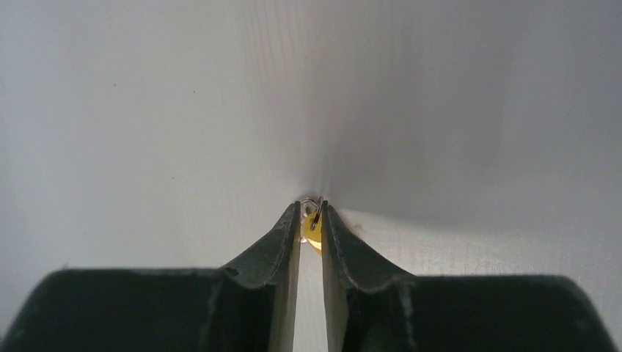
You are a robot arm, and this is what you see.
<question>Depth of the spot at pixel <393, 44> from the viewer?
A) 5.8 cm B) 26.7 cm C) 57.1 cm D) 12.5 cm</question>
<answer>D)</answer>
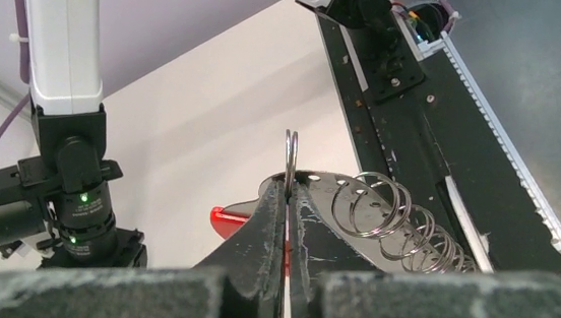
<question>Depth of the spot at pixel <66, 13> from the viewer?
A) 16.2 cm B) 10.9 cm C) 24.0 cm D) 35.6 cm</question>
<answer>D)</answer>
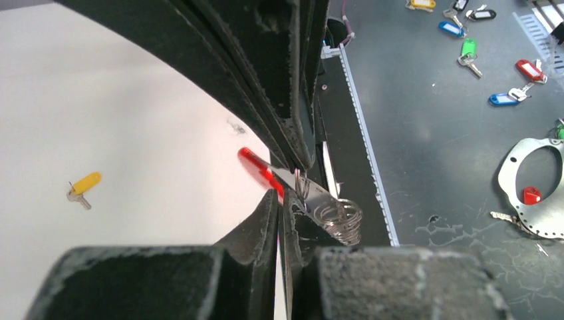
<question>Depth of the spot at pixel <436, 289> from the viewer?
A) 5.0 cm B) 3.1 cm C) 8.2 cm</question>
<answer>B)</answer>
